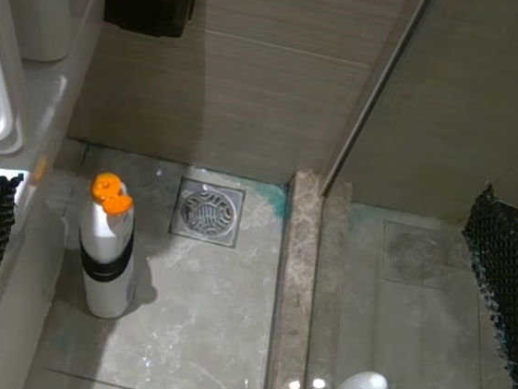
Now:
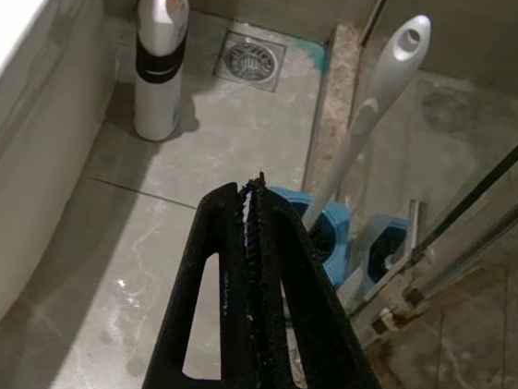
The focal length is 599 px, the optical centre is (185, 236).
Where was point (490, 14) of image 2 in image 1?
[454, 170]
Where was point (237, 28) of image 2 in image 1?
[193, 174]
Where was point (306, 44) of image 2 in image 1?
[265, 188]
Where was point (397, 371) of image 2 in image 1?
out of view
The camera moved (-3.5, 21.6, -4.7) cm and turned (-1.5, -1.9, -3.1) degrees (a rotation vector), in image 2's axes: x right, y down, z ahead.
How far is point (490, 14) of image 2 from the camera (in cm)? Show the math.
Match in image 1: (454, 170)
Lens distortion: small
Corrected for the turn = (454, 170) rotated by (1.5, 1.9, 3.1) degrees = (483, 168)
Shift in y = 168 - 14 = 154 px
Pixels from centre = 168 - 236 = -68 px
Depth = (focal length × move down - pixels from centre × move ahead) / shift = (599 × 21.6 - (-68) × (-4.7)) / 154 = (12938.4 - 319.6) / 154 = 12618.8 / 154 = 81.9 cm
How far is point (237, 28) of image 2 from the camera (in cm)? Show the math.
Match in image 1: (193, 174)
Lens distortion: small
Corrected for the turn = (193, 174) rotated by (1.5, 1.9, 3.1) degrees = (217, 159)
Shift in y = 159 - 28 = 131 px
Pixels from centre = 159 - 236 = -77 px
Depth = (focal length × move down - pixels from centre × move ahead) / shift = (599 × 21.6 - (-77) × (-4.7)) / 131 = (12938.4 - 361.9) / 131 = 12576.5 / 131 = 96.0 cm
